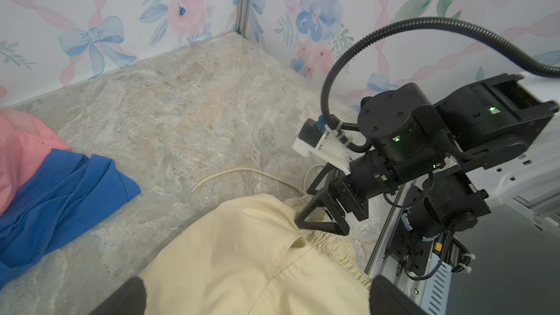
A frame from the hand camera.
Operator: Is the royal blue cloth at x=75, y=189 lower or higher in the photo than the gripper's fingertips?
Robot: higher
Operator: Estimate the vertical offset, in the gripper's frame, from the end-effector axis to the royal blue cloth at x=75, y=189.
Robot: 12.2 centimeters down
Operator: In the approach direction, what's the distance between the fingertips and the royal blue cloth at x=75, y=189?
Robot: 24.5 centimeters
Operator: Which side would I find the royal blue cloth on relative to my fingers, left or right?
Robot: left
